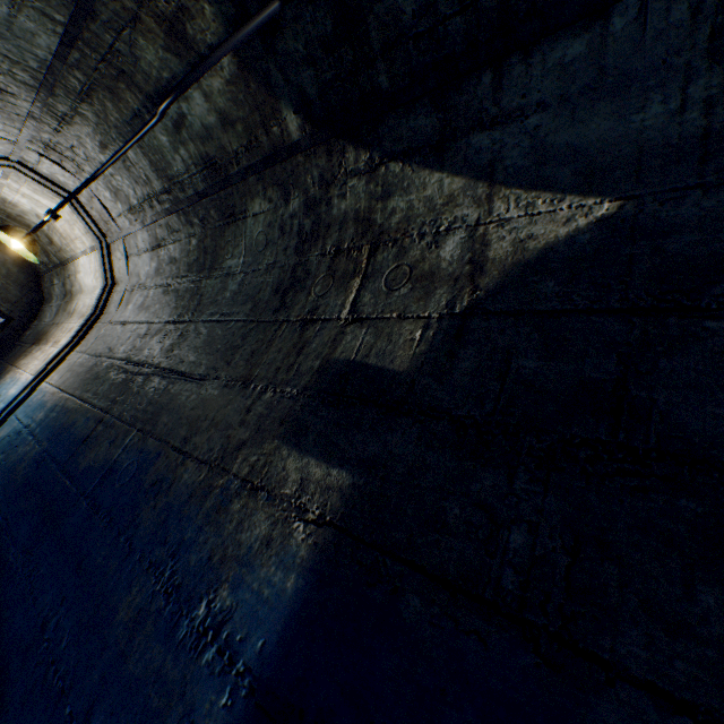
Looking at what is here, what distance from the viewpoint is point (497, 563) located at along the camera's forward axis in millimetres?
664

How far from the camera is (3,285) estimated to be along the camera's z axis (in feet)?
18.1

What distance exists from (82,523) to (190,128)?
204cm

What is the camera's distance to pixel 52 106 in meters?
2.26

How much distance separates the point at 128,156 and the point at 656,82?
292cm

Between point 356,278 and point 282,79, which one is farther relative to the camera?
point 282,79

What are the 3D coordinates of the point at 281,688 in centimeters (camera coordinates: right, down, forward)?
(-16, 65, 72)

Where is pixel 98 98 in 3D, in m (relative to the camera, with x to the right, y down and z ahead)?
(-1.53, -1.53, 2.11)

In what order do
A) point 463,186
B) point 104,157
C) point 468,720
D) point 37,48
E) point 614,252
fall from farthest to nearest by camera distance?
1. point 104,157
2. point 37,48
3. point 463,186
4. point 614,252
5. point 468,720

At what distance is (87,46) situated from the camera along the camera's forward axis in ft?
5.82

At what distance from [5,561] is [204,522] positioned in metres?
1.25

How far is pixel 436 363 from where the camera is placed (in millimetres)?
1026

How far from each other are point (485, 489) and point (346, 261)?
108 centimetres

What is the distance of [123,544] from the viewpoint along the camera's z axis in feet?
4.09

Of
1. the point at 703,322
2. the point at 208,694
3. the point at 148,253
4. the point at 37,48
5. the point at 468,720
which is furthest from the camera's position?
the point at 148,253

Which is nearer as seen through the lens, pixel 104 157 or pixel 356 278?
pixel 356 278

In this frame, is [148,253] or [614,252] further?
[148,253]

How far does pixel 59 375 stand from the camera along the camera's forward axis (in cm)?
310

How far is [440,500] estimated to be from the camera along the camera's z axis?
2.58ft

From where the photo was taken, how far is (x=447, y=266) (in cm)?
120

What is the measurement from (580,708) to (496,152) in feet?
4.35

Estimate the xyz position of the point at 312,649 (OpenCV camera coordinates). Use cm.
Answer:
(-10, 58, 73)

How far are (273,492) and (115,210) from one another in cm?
326
